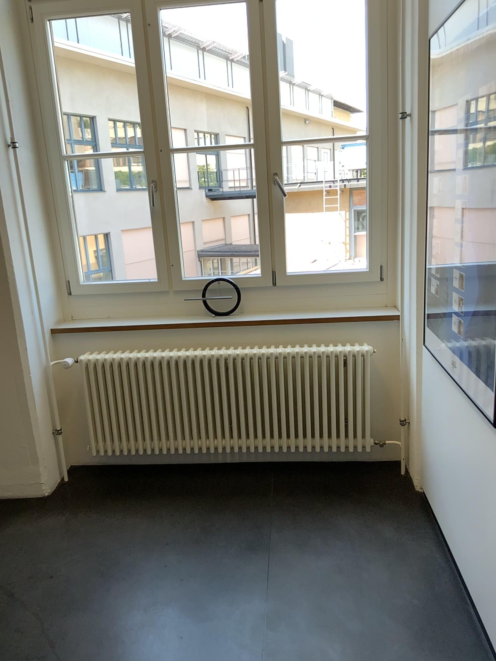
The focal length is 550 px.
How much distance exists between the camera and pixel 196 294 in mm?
3256

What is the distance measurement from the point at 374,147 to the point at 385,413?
1.48 m

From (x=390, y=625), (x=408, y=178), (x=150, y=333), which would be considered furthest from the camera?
(x=150, y=333)

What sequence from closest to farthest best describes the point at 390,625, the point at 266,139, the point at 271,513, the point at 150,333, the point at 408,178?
the point at 390,625, the point at 408,178, the point at 271,513, the point at 266,139, the point at 150,333

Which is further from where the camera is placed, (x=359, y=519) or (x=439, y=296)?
(x=359, y=519)

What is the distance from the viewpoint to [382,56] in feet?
9.45

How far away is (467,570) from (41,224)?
267 cm

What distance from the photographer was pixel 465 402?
6.54ft

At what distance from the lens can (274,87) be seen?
294cm

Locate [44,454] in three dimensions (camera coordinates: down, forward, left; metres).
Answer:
(0.72, 3.02, 1.11)

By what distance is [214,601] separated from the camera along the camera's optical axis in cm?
217

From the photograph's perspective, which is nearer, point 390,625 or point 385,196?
point 390,625

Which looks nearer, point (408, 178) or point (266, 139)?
point (408, 178)

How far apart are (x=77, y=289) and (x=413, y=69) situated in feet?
7.11

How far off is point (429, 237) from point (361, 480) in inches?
53.9

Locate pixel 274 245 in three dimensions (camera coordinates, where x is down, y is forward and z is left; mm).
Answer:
(-444, 3137, -154)

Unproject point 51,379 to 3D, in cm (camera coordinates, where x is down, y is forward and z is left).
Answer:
(33, 319, 113)

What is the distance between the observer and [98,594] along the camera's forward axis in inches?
88.7

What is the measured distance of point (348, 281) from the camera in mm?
3180

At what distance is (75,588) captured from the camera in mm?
2291

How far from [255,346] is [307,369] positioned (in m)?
0.33

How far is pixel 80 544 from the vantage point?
258 centimetres

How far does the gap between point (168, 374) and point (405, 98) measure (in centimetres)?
183
